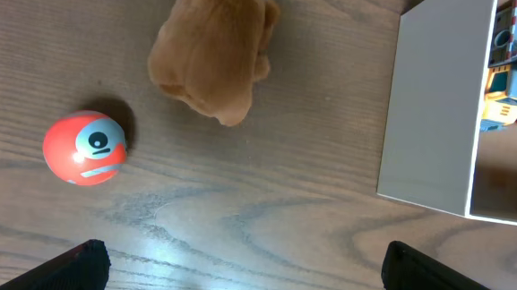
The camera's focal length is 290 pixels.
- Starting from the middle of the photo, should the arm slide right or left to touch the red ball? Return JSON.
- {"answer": "left"}
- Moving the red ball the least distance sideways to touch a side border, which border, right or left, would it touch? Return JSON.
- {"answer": "left"}
